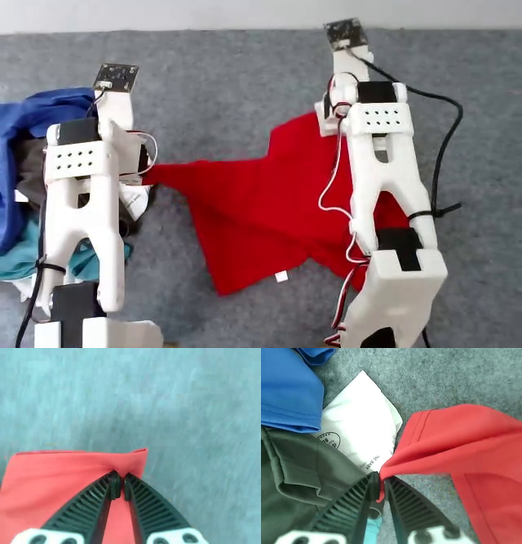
Prompt: How far away does the blue shirt seen at x=285, y=388 sit from the point where this was shot? Answer in centimeters.
Response: Approx. 14.3cm

Prompt: what depth is the spot at pixel x=307, y=436 at
Answer in centimeters.
Response: Approx. 15.6cm

Prompt: Compute the depth of the olive shirt seen at x=294, y=483 in camera coordinates. Answer in centimeters.
Response: Approx. 13.2cm

Prompt: camera to the spot at pixel x=292, y=372 distance pls
Answer in centimeters.
Response: Approx. 15.0cm

Prompt: How far into the scene is the white shirt seen at x=359, y=429, counting from the camera? Answer in centimeters.
Response: Approx. 18.6cm

Prompt: How far away from the viewer does the spot at pixel x=274, y=393 sit? Answer in centimeters.
Response: Approx. 13.7cm

Prompt: Find how much deeper the spot at pixel x=350, y=377 is than the spot at pixel x=284, y=506 in this image. Answer in centimeters.
Response: Approx. 4.7cm

